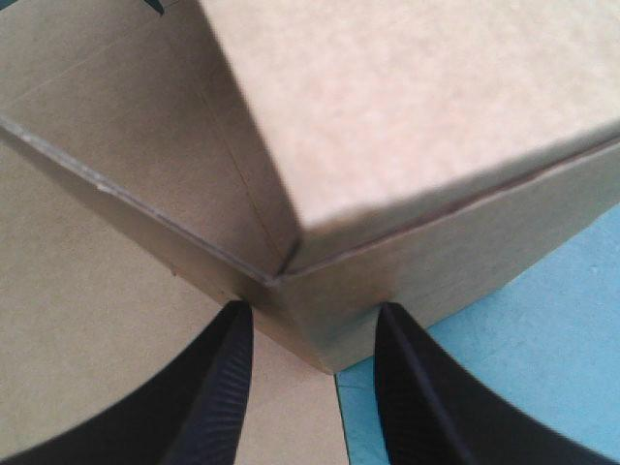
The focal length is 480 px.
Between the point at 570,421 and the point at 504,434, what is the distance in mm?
194

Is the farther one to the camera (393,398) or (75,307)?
(75,307)

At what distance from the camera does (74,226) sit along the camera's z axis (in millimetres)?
313

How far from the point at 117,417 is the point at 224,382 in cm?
2.3

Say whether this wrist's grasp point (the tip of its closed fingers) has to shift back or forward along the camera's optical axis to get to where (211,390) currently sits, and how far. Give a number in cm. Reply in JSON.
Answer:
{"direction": "back", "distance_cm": 4.3}

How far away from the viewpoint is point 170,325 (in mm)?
279

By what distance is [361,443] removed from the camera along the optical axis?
0.237 m

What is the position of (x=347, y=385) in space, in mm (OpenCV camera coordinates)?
(19, 90, 246)

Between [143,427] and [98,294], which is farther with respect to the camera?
[98,294]

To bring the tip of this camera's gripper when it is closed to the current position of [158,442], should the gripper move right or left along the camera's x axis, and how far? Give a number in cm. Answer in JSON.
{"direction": "left", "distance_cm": 2.1}

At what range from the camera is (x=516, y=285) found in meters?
0.246

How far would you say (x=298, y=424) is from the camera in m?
0.246

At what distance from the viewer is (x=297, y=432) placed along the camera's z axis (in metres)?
0.245

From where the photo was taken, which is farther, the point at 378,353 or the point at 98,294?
the point at 98,294

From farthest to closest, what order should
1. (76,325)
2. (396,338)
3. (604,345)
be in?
(76,325), (604,345), (396,338)

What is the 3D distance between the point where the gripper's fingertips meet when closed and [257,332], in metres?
0.149

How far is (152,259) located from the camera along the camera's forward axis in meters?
0.294

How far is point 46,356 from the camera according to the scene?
0.289 metres

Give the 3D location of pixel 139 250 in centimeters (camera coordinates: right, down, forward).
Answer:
(-10.5, 2.5, 29.8)

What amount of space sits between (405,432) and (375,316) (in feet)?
0.176

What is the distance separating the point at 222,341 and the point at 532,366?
0.635 feet

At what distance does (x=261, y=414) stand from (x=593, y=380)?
0.534 ft

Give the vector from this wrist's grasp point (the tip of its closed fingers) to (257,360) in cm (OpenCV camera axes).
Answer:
(-2.9, 4.9, 13.7)

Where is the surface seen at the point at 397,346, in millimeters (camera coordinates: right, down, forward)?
(18, 28, 97)

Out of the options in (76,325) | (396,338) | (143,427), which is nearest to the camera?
(143,427)

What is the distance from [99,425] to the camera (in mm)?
67

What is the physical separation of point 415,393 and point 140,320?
23.3 centimetres
